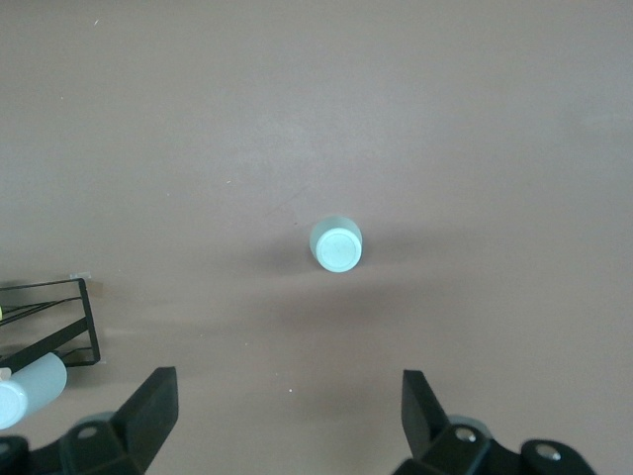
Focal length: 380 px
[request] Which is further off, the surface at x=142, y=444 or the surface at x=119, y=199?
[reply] the surface at x=119, y=199
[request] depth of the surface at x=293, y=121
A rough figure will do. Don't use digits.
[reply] fifty-three centimetres
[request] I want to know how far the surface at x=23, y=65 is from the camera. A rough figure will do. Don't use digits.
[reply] fifty-two centimetres
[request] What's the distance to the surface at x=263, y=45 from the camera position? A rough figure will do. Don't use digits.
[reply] fifty-two centimetres
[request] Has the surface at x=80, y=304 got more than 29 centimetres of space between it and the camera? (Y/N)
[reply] Y
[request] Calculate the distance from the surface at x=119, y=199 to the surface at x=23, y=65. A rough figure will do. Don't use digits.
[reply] twenty-two centimetres
